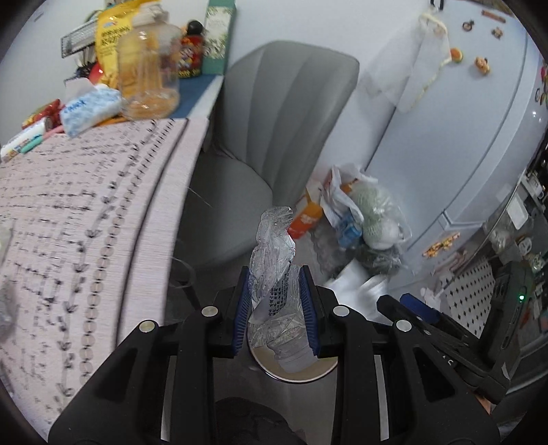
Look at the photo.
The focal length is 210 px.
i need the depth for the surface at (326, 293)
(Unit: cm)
9.5
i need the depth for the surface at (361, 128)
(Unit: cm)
85.5
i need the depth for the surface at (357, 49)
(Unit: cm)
56.3
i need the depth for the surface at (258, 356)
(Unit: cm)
38.0
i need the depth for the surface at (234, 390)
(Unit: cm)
60.7
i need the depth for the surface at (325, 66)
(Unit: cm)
40.7
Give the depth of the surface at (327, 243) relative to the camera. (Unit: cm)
96.5
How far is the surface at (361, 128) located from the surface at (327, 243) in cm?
56.7
